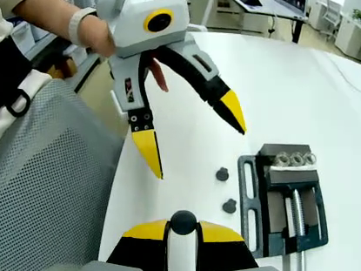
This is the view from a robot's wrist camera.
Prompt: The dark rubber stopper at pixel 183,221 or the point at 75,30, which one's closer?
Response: the dark rubber stopper at pixel 183,221

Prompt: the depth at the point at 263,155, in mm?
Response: 232 millimeters

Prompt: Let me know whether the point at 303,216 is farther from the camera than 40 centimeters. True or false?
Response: false

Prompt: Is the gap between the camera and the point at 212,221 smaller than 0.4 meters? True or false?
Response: true

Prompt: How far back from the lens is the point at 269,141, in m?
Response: 0.286 meters

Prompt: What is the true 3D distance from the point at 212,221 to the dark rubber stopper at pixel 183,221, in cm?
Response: 11.7 centimeters

